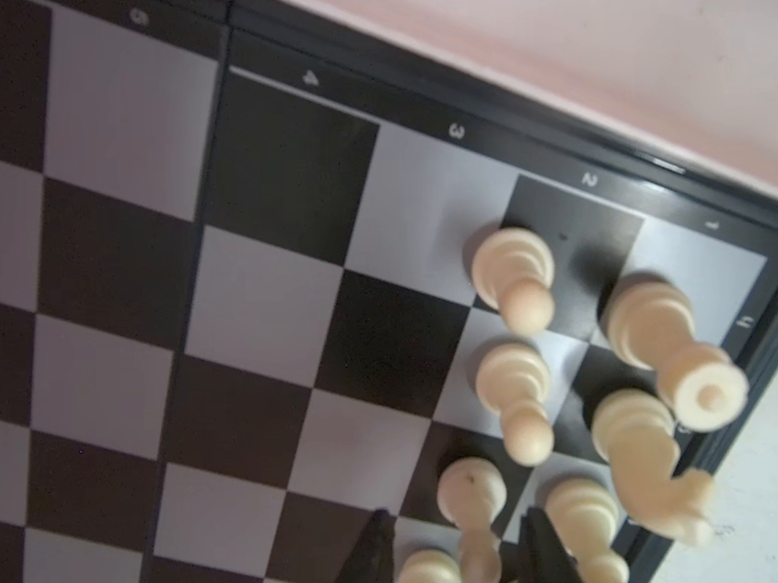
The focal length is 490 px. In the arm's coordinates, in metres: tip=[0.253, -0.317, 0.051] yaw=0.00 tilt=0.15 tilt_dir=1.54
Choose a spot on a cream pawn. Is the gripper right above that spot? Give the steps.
Cream pawn: at (471, 489)
Going straight down, the gripper lands at: (445, 480)
Gap right in the image ≈ 0.006 m
Gap up in the image ≈ -0.002 m
Image right, in the arm's axes = (cos(yaw), sin(yaw)) = (cos(0.00), sin(0.00)) = (1.000, 0.000)
Image up, in the arm's axes = (-sin(yaw), cos(yaw)) = (0.000, 1.000)
Move = gap right × image right + gap up × image up = 0.006 × (1.000, 0.000) + (-0.002) × (0.000, 1.000) = (0.006, -0.002) m
Goal = tip + move = (0.253, -0.317) + (0.006, -0.002) = (0.259, -0.319) m
Length of the move = √(0.006² + (-0.002)²) = 0.006 m
Lined up (within 0.02 m)? 0.006 < 0.02, so yes
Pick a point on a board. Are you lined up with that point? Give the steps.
Board: at (110, 303)
Going straight down, the gripper lands at: (445, 480)
Gap right in the image ≈ -0.067 m
Gap up in the image ≈ 0.040 m
Image right, in the arm's axes = (cos(yaw), sin(yaw)) = (cos(0.00), sin(0.00)) = (1.000, 0.000)
Image up, in the arm's axes = (-sin(yaw), cos(yaw)) = (0.000, 1.000)
Move = gap right × image right + gap up × image up = -0.067 × (1.000, 0.000) + 0.040 × (0.000, 1.000) = (-0.067, 0.040) m
Goal = tip + move = (0.253, -0.317) + (-0.067, 0.040) = (0.186, -0.277) m
Length of the move = √((-0.067)² + 0.040²) = 0.078 m
Lined up (within 0.02 m)? 0.078 ≥ 0.02, so no
